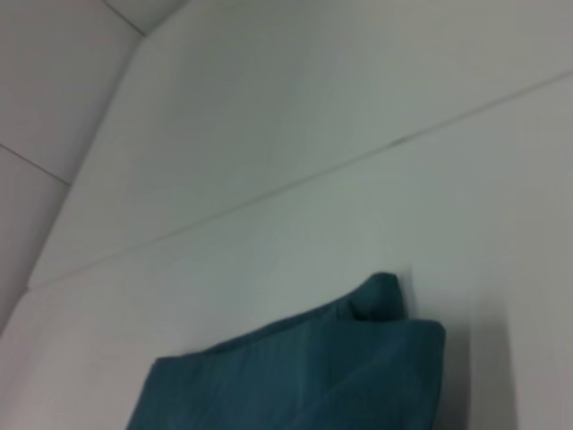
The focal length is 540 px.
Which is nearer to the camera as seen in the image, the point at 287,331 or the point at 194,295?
the point at 287,331

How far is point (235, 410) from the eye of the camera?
0.383m

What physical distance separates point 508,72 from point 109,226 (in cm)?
56.5

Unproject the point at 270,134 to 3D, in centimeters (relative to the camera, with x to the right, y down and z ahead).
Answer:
(-2.2, -8.6, 56.6)

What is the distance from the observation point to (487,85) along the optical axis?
38.2 centimetres

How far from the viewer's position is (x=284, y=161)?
51.9 centimetres

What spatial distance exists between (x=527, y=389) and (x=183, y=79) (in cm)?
72.6

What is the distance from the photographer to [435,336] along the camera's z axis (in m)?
0.288

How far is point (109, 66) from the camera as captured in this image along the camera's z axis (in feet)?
3.700

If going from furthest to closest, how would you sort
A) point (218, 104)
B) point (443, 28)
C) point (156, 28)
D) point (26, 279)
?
point (156, 28) > point (26, 279) > point (218, 104) > point (443, 28)

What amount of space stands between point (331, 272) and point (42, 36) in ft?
2.941

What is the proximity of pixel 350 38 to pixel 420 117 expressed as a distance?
17.6 centimetres

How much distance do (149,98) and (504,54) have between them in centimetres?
67.3

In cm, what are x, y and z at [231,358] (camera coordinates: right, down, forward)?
(-4.6, 10.7, 41.2)

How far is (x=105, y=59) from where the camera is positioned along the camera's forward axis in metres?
1.124

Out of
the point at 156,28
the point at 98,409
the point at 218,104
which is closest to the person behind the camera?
the point at 98,409

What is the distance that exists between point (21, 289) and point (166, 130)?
15.04 inches

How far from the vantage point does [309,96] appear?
0.549 m

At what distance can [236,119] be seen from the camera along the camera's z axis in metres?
0.643

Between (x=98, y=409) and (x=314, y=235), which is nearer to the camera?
(x=314, y=235)

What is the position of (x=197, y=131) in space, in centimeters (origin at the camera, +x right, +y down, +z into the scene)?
(-12.3, -11.3, 71.0)

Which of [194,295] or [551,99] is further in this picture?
[194,295]

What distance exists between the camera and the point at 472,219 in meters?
0.331
